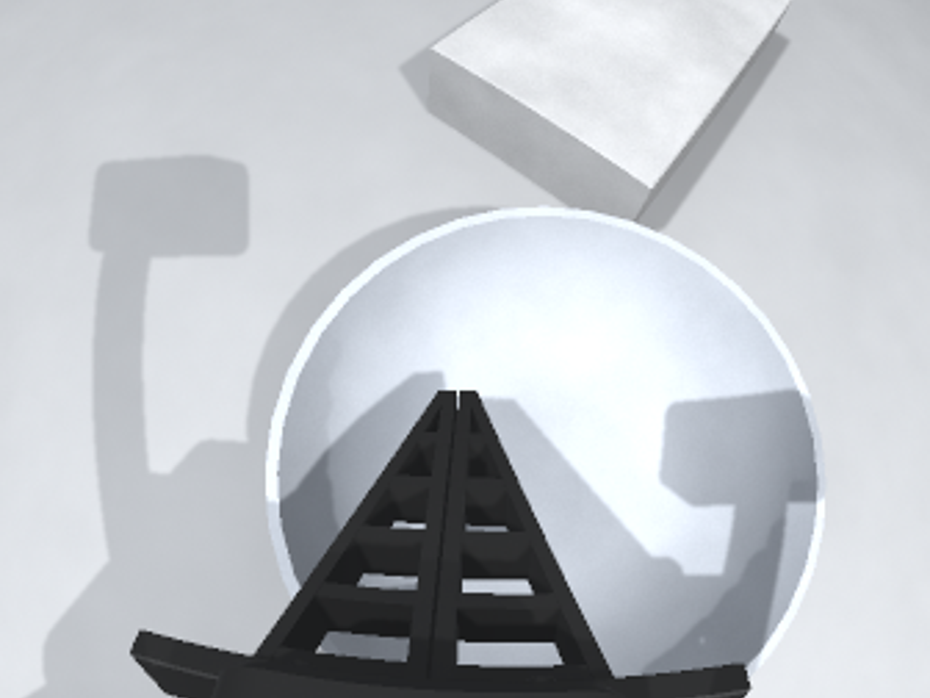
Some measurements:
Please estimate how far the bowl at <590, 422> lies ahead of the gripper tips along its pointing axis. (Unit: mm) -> 17 millimetres
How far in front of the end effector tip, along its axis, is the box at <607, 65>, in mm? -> 97 millimetres
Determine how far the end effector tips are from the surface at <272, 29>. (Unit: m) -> 0.202 metres
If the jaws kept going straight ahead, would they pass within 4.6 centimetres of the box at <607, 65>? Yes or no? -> no
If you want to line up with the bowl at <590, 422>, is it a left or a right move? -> right
